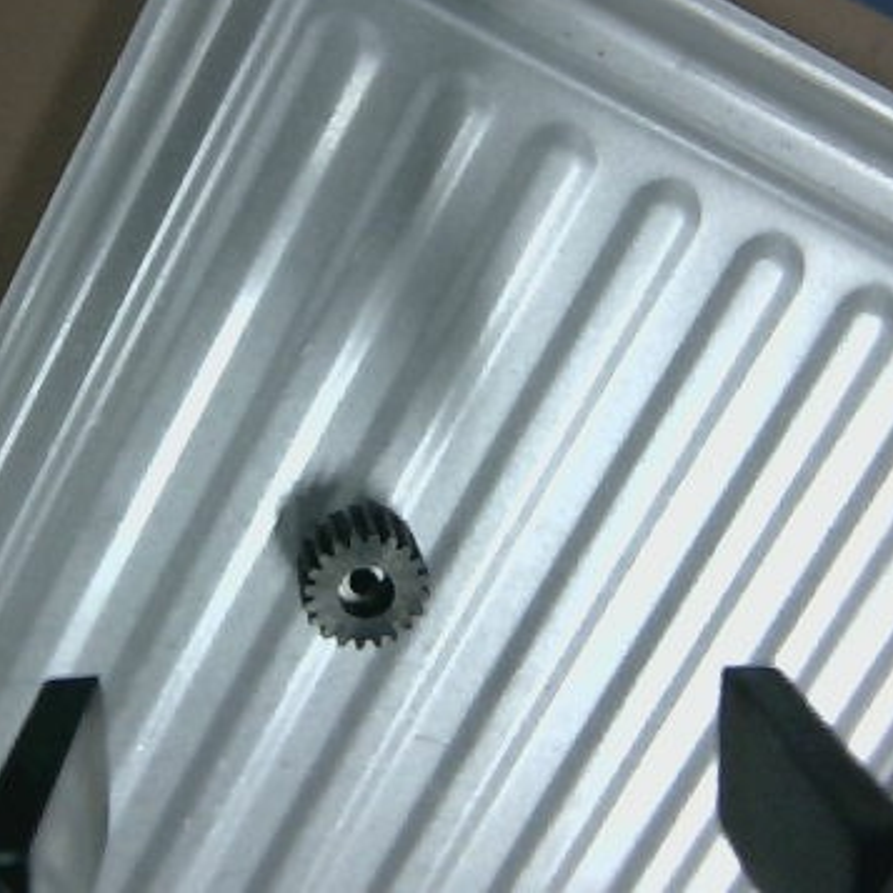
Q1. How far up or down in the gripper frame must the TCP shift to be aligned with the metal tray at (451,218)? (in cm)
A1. 6.6 up

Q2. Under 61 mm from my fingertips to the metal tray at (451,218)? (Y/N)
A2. N

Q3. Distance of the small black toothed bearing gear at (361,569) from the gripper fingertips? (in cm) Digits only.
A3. 3.5

